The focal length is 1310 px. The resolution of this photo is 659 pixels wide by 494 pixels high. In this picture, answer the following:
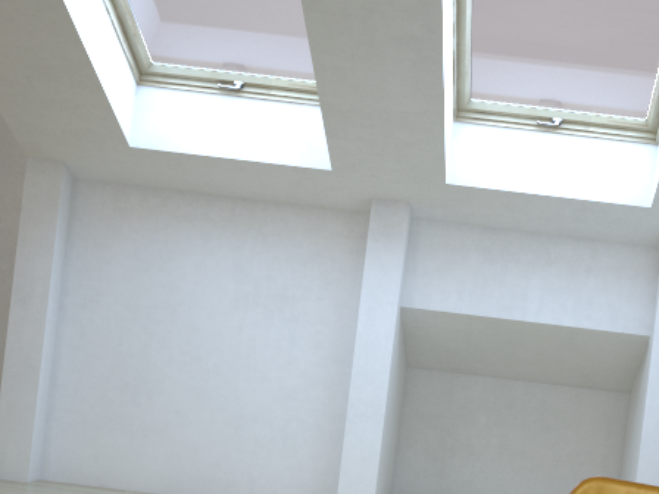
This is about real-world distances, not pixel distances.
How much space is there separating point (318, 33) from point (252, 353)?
6.88 ft

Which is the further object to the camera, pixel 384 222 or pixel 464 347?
pixel 464 347

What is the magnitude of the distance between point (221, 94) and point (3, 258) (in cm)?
217

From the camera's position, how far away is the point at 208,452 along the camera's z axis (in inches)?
282

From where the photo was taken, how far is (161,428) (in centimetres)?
721

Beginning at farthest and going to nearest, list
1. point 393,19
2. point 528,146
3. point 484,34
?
point 528,146 > point 484,34 > point 393,19

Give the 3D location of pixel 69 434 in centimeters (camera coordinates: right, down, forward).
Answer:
(-141, 103, 729)

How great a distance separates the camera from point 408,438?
785cm

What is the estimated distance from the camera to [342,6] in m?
5.55

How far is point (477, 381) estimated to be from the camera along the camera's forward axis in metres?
7.83

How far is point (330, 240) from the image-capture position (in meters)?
7.18

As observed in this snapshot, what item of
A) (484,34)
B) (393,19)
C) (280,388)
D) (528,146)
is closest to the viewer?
(393,19)

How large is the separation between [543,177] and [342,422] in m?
1.72

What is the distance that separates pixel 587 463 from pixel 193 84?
317cm

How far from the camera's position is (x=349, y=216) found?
7.17 meters

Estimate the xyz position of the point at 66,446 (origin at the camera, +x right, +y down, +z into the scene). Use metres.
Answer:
(-1.43, 1.09, 7.28)

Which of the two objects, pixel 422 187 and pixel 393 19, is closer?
pixel 393 19

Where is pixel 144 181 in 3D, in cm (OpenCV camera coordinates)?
(-98, -34, 729)

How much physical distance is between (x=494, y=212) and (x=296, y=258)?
1116mm

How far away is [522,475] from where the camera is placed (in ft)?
25.4

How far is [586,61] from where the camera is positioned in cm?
622

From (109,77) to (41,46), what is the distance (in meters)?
0.40

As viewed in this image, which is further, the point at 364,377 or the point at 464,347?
the point at 464,347
